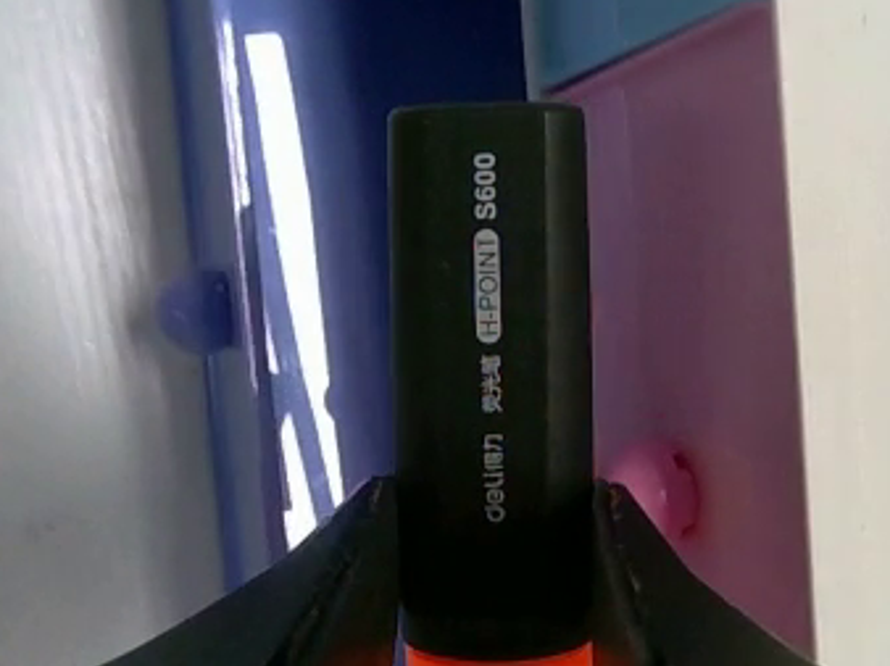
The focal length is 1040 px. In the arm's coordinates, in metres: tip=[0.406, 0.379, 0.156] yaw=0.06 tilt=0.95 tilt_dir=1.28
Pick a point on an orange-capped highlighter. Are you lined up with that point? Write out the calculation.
Orange-capped highlighter: pixel (483, 177)
Spot straight below the gripper: (497, 506)
Gap right in the picture ≈ -0.009 m
Gap up in the picture ≈ 0.044 m
Picture right, in the arm's axes = (cos(yaw), sin(yaw)) = (cos(0.06), sin(0.06)) = (0.998, 0.060)
Picture up, in the arm's axes = (-sin(yaw), cos(yaw)) = (-0.060, 0.998)
Move = gap right × picture right + gap up × picture up = -0.009 × (0.998, 0.060) + 0.044 × (-0.060, 0.998) = (-0.012, 0.043) m
Goal = tip + move = (0.406, 0.379) + (-0.012, 0.043) = (0.394, 0.422) m
Length of the move = √((-0.012)² + 0.043²) = 0.045 m
Lined up (within 0.02 m)? 0.045 ≥ 0.02, so no
